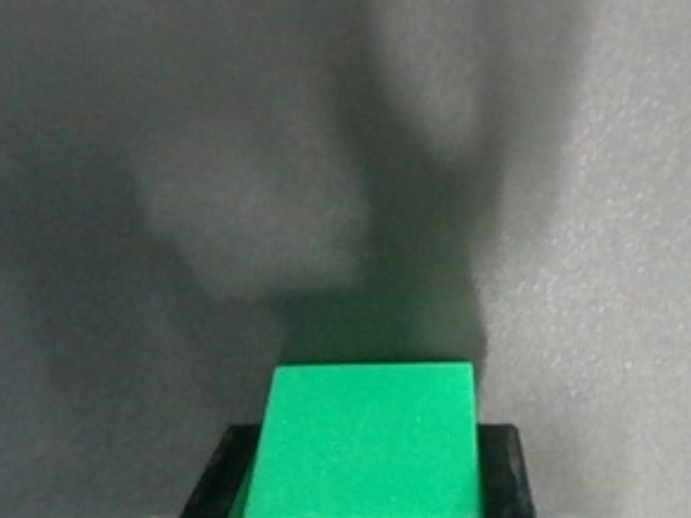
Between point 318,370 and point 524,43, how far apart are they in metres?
0.07

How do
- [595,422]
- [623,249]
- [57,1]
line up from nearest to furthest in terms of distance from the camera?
[57,1], [623,249], [595,422]

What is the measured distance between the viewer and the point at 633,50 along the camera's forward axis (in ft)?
0.44

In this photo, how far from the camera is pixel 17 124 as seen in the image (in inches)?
5.68

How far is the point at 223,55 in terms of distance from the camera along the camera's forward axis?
5.41 inches

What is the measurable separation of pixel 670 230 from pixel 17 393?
12.0 centimetres

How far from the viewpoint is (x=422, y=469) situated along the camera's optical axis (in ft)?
0.46

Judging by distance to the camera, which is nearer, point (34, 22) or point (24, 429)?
point (34, 22)

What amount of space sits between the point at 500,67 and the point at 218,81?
0.141ft

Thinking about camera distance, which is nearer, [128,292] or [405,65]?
[405,65]

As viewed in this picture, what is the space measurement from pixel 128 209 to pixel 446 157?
0.171 feet

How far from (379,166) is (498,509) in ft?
0.18

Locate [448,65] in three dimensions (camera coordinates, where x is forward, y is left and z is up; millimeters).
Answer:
(137, -16, 30)

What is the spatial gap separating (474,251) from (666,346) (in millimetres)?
42

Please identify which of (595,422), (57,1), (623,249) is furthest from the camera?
(595,422)

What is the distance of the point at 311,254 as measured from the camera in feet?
0.51

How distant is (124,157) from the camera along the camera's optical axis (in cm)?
14.7

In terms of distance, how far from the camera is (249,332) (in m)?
0.17

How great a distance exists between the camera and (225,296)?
16.2 centimetres

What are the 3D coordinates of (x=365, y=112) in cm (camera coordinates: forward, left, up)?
(14.2, -0.3, 2.3)

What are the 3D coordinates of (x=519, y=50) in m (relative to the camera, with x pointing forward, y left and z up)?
(0.136, -0.026, 0.032)

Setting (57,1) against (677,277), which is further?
(677,277)

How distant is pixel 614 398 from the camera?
0.567ft
